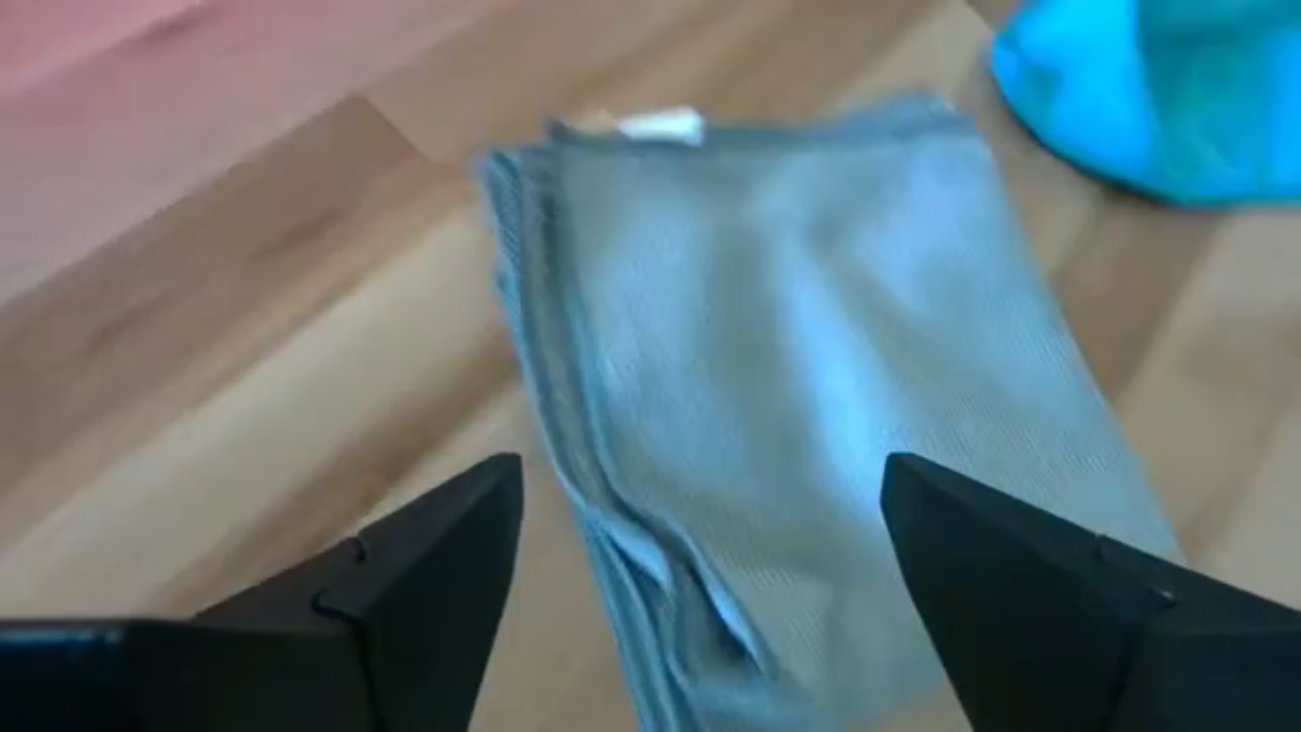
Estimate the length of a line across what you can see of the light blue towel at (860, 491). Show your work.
Actual size ≈ 15.5 cm
Endpoints: (740, 129), (926, 688)
Apparent size = sqrt((926 - 740)^2 + (688 - 129)^2) = 589 px
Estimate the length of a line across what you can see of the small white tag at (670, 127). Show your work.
Actual size ≈ 2.3 cm
Endpoints: (618, 127), (704, 127)
Apparent size = 704 - 618 = 86 px
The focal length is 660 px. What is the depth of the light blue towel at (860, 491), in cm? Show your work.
Distance from the camera = focal length * actual size / apparent size = 660 * 15.5 / 589 = 17.4 cm
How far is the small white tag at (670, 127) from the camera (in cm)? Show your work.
Distance from the camera = focal length * actual size / apparent size = 660 * 2.3 / 86 = 17.7 cm
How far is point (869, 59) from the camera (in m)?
0.221
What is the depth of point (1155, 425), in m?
0.206
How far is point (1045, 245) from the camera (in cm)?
21.7
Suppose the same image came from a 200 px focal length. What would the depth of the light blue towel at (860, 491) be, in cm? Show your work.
Distance from the camera = focal length * actual size / apparent size = 200 * 15.5 / 589 = 5.3 cm
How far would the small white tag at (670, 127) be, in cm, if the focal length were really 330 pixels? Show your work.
Distance from the camera = focal length * actual size / apparent size = 330 * 2.3 / 86 = 8.8 cm
